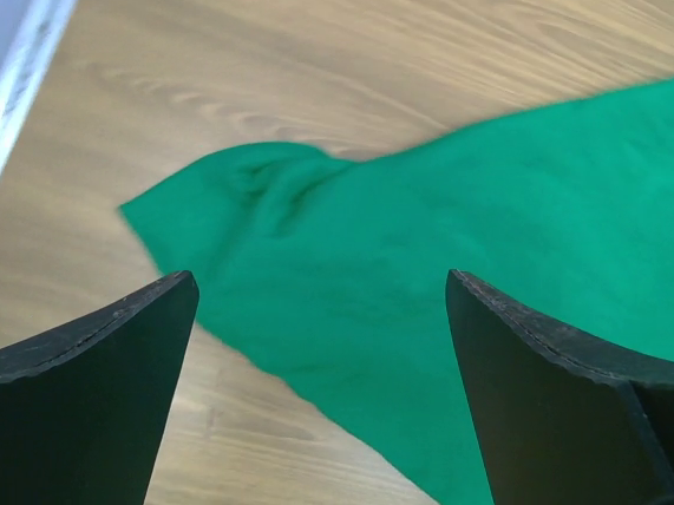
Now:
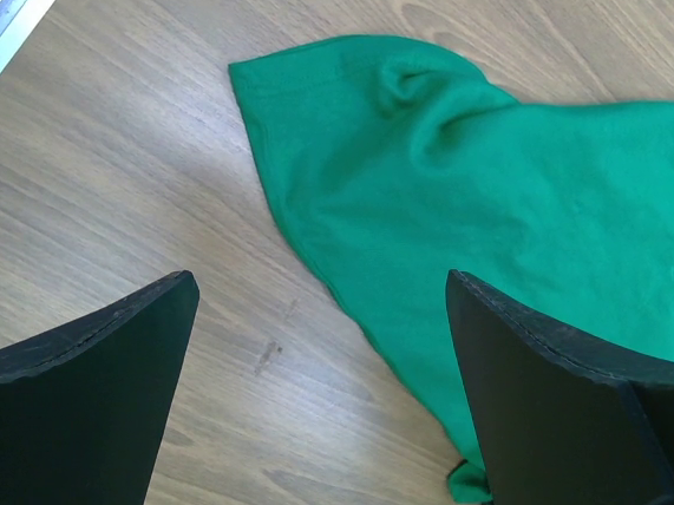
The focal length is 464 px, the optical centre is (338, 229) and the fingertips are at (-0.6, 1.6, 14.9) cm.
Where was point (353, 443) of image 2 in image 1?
[311, 482]
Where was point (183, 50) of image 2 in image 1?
[84, 207]
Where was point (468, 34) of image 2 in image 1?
[302, 123]
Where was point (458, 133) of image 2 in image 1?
[306, 203]
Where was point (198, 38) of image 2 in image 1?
[94, 194]
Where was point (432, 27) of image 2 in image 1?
[270, 127]
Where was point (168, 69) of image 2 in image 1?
[76, 224]
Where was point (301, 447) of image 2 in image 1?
[262, 495]
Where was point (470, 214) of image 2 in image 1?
[339, 266]
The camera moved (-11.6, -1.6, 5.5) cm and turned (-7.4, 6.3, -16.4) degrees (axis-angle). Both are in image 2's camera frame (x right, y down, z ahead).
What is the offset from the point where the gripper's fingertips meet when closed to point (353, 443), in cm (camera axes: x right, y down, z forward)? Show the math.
Same point in image 1: (311, 482)
Lens distortion: small
Without the rotation = (311, 482) rotated by (7.4, -6.3, 16.4) degrees = (203, 390)
Disparity in x = 203 - 353 = -150 px
Pixels from centre = 203 - 338 = -135 px
Depth = (focal length * move right - pixels from centre * move ahead) / disparity = (464 * (-11.6) - (-135) * 5.5) / (-150) = (-5382.4 - (-742.5)) / (-150) = -4639.9 / (-150) = 30.9 cm
Right of the camera = (x - centre x) * depth / focal length = (353 - 338) * 30.9 / 464 = 1.0 cm
Down from the camera = (y - centre y) * depth / focal length = (443 - 229) * 30.9 / 464 = 14.3 cm
Offset = (right, down, depth) - fingertips = (1.0, 14.3, 30.9) - (-0.6, 1.6, 14.9) = (1.6, 12.7, 16.0) cm
Would the fingertips close on that exact spot? no
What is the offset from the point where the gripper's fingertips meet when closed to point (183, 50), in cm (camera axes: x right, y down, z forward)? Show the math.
Same point in image 1: (84, 207)
Lens distortion: small
Without the rotation = (84, 207) rotated by (7.4, -6.3, 16.4) degrees = (34, 57)
Disparity in x = 34 - 183 = -149 px
Pixels from centre = 34 - 338 = -304 px
Depth = (focal length * move right - pixels from centre * move ahead) / disparity = (464 * (-11.6) - (-304) * 5.5) / (-149) = (-5382.4 - (-1672)) / (-149) = -3710.4 / (-149) = 24.9 cm
Right of the camera = (x - centre x) * depth / focal length = (183 - 338) * 24.9 / 464 = -8.3 cm
Down from the camera = (y - centre y) * depth / focal length = (50 - 229) * 24.9 / 464 = -9.6 cm
Offset = (right, down, depth) - fingertips = (-8.3, -9.6, 24.9) - (-0.6, 1.6, 14.9) = (-7.7, -11.2, 10.0) cm
Would the fingertips close on that exact spot? no
